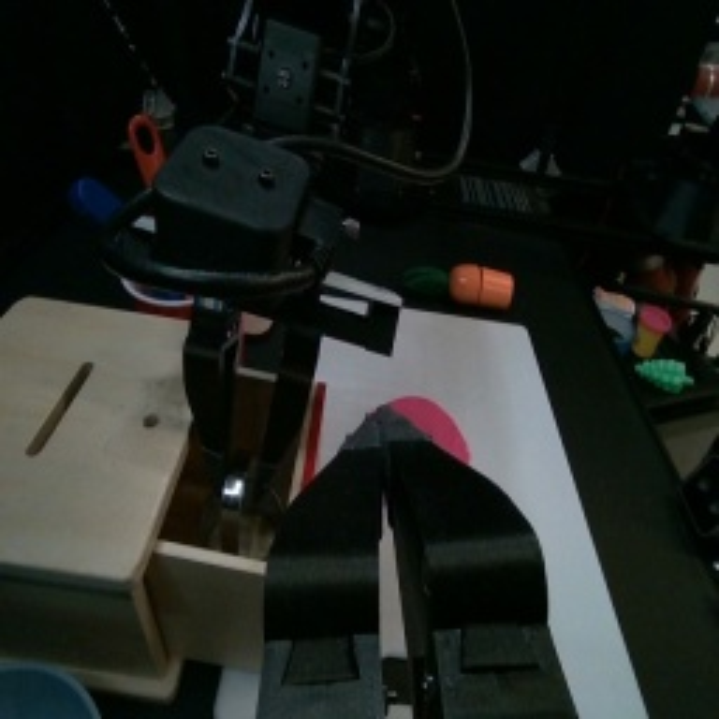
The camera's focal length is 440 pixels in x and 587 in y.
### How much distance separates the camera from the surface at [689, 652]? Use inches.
about 10.6 inches

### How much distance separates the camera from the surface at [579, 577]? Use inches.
about 11.5 inches

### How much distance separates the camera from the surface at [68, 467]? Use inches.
about 8.0 inches

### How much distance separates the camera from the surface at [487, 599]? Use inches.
about 2.6 inches

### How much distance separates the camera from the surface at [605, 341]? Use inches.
about 18.2 inches

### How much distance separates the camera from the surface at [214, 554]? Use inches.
about 7.7 inches

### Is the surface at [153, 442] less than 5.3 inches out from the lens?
no

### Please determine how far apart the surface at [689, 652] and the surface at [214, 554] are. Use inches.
about 11.3 inches

